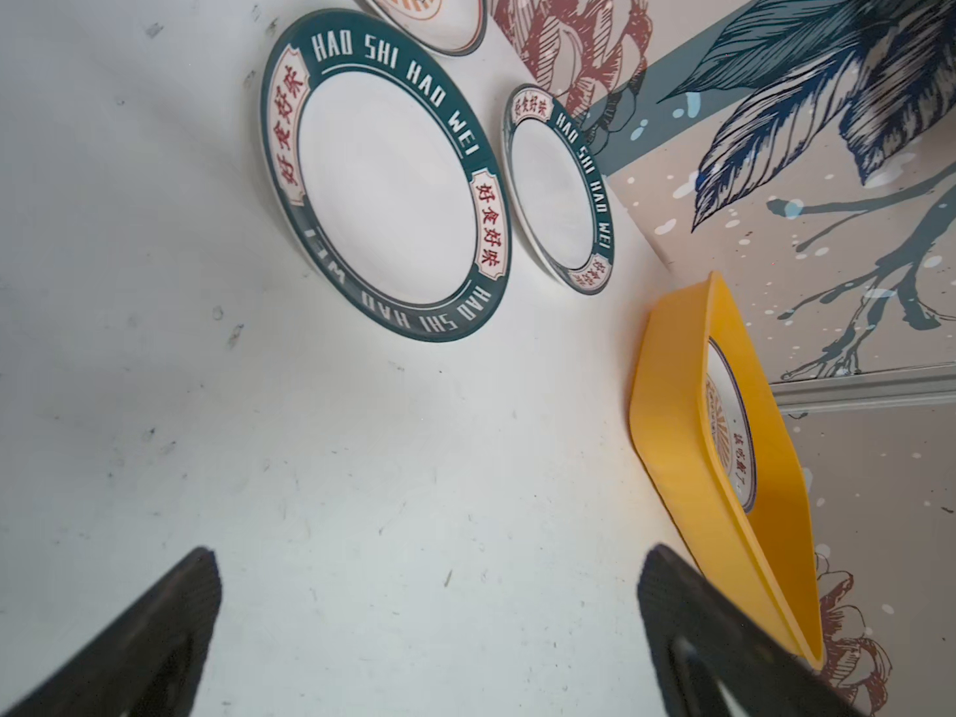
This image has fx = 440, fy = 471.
If this photo were rotated 90 degrees counterclockwise, would the lettered-rim plate at pixel x=332, y=43 end up nearer the bottom or top?
Answer: bottom
Say someone nudges the yellow plastic bin at pixel x=697, y=334 straight toward the middle of the picture. Would it slide right or left?
Answer: left
